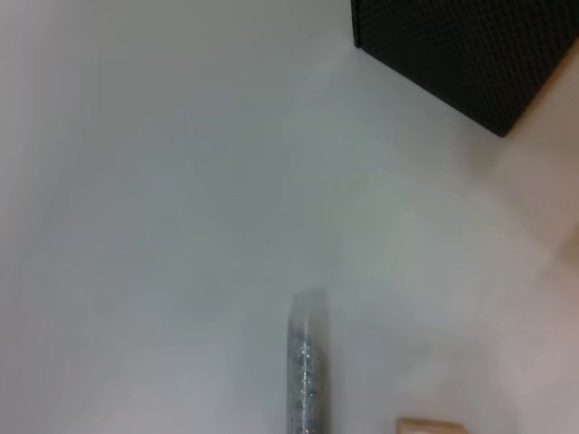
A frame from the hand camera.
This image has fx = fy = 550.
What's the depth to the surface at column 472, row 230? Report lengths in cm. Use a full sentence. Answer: Measured from the camera, the surface at column 472, row 230 is 20.5 cm away.
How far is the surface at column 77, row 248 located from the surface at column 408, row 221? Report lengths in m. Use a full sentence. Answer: The segment joining the surface at column 77, row 248 and the surface at column 408, row 221 has a length of 0.134 m.
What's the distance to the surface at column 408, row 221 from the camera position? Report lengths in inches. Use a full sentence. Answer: Along the camera's viewing axis, the surface at column 408, row 221 is 8.2 in out.
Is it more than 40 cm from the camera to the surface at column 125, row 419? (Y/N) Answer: N
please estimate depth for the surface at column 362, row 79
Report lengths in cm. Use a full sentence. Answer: The estimated depth of the surface at column 362, row 79 from the camera is 22.3 cm.
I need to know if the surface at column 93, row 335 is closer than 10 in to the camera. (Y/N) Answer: Y
